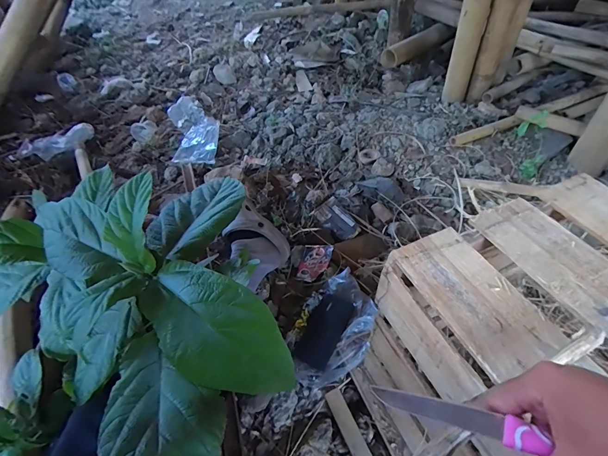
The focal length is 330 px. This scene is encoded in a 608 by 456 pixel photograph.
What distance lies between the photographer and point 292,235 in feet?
3.045

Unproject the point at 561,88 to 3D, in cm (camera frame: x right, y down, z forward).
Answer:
(100.1, -54.5, 128.3)

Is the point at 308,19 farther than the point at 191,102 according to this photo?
Yes

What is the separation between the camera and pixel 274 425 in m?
0.626

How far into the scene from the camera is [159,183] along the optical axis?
105.7 cm

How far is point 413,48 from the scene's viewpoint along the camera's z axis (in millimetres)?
1438

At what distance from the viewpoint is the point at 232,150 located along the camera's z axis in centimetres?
114.5

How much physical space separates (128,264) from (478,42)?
1.253 meters

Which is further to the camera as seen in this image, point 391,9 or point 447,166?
point 391,9

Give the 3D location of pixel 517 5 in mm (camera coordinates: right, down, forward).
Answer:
(654, -681, 1009)

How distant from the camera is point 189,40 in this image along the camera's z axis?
174.5cm

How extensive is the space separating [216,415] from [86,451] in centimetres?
16.7

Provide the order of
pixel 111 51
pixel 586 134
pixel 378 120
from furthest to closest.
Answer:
1. pixel 111 51
2. pixel 378 120
3. pixel 586 134

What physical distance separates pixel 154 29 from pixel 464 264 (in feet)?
7.014

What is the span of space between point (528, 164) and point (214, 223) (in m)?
0.990

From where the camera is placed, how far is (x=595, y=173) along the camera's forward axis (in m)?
0.994

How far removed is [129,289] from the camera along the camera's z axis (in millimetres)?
390

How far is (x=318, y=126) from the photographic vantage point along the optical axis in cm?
118.8

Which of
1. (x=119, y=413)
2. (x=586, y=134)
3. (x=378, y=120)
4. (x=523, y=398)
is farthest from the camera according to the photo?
(x=378, y=120)

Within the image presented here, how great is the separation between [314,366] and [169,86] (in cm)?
130.4

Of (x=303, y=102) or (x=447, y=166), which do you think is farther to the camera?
(x=303, y=102)

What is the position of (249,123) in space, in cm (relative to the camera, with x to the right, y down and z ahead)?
(-20.3, -39.0, 123.1)

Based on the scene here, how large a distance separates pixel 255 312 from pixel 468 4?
114.4 cm
